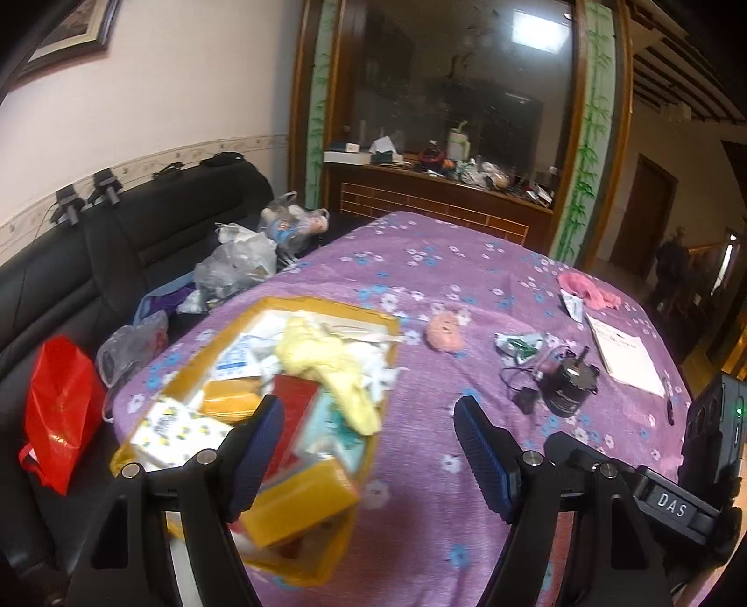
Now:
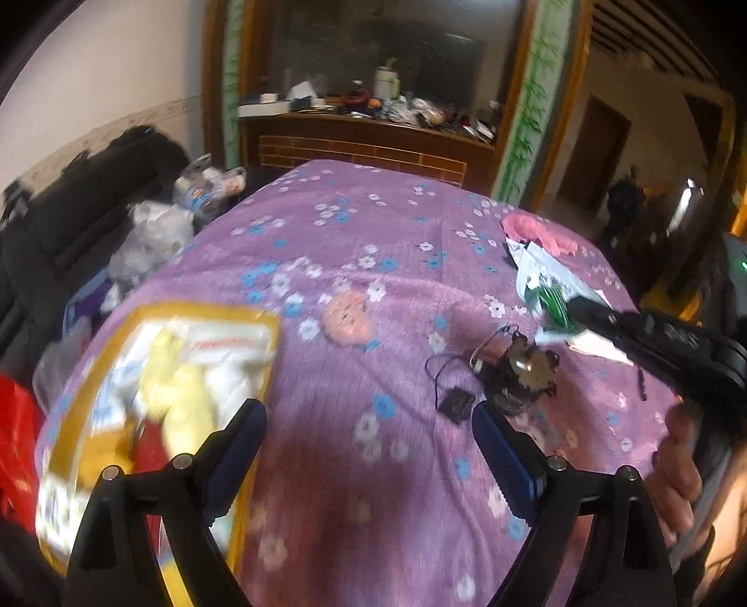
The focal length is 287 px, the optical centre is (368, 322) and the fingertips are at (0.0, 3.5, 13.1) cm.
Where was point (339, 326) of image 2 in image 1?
[439, 334]
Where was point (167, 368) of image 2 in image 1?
[311, 337]
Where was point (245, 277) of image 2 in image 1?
[359, 292]
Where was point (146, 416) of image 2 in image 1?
[279, 371]
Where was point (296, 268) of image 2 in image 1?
[402, 291]
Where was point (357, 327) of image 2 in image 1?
[453, 338]
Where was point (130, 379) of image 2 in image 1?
[263, 345]
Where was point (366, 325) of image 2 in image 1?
[457, 339]
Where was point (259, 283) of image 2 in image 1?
[371, 299]
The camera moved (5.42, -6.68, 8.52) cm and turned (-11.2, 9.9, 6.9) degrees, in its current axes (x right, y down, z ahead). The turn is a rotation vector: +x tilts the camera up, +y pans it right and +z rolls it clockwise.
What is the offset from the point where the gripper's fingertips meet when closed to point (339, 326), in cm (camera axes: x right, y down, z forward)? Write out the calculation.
In image 1: (439, 334)
Lens distortion: small
With the camera's turn undone = (439, 334) rotated by (11.2, -9.9, -6.9) degrees = (386, 272)
Parallax in y = 272 − 326 = -54 px
Pixels from centre = 272 − 322 = -50 px
Depth = (focal length × move down − pixels from centre × move ahead) / parallax = (287 × (-6.68) − (-50) × 8.52) / (-54) = (-1917.16 − (-426)) / (-54) = -1491.16 / (-54) = 27.6 cm
Right of the camera = (x − centre x) × depth / focal length = (339 − 368) × 27.6 / 287 = -2.8 cm
Down from the camera = (y − centre y) × depth / focal length = (326 − 322) × 27.6 / 287 = 0.4 cm
From the fingertips = (right, down, depth) − fingertips = (-2.8, 0.4, 27.6) − (0.0, 3.5, 13.1) = (-2.8, -3.1, 14.5) cm
Between the fingers? no
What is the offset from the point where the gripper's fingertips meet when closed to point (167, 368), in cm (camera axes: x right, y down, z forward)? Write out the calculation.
In image 1: (311, 337)
Lens distortion: too large to triangulate
Depth by eye ≈ 18.0 cm
Right of the camera ≈ -15.5 cm
Down from the camera ≈ 3.5 cm
From the fingertips = (right, down, depth) − fingertips = (-15.5, 3.5, 18.0) − (0.0, 3.5, 13.1) = (-15.5, 0.0, 4.9) cm
Between the fingers? no
